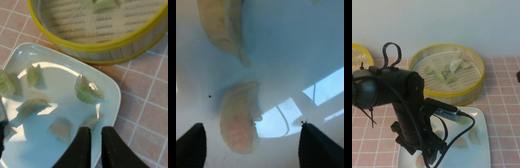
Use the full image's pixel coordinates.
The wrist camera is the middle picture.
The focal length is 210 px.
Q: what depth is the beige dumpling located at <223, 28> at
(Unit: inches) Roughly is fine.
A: 4 in
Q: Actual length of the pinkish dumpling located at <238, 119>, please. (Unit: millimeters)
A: 45 mm
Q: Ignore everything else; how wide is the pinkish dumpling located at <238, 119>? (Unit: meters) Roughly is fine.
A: 0.03 m
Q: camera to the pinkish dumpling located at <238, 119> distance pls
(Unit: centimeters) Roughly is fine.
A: 14 cm
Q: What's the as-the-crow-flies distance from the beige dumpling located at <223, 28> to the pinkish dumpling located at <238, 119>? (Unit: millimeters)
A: 62 mm
